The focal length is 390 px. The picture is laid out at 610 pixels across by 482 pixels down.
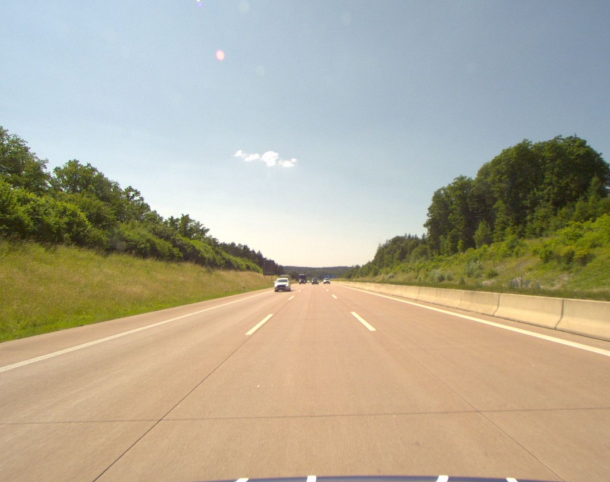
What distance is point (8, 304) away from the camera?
15994mm

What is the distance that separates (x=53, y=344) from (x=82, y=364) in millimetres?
3954

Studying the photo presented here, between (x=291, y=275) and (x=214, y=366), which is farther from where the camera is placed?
(x=291, y=275)

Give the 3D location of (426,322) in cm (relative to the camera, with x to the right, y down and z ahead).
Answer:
(417, 284, 1306)

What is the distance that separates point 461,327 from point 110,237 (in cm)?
3693

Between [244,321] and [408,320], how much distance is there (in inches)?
249

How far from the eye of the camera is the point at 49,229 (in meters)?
29.6

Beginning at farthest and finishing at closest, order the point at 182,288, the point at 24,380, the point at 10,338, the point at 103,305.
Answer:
the point at 182,288, the point at 103,305, the point at 10,338, the point at 24,380

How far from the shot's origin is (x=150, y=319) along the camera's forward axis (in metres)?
17.2

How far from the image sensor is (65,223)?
113 feet

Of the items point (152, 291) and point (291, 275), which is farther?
point (291, 275)

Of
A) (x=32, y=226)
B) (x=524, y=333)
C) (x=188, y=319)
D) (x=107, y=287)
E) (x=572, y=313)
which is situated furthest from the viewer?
(x=32, y=226)

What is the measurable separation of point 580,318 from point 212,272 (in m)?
60.3

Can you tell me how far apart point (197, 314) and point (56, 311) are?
623 cm

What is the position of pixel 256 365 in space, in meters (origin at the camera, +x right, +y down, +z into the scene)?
(-0.93, 2.42, 7.32)

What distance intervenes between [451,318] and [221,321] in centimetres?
886

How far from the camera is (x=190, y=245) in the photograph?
6302 cm

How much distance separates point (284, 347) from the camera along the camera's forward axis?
9.09 metres

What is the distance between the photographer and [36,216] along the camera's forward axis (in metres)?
29.2

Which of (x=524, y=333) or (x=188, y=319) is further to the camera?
(x=188, y=319)

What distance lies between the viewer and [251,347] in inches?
368

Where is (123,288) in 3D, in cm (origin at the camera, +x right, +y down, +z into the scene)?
(-1219, 329, 2608)

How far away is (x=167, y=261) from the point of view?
164ft
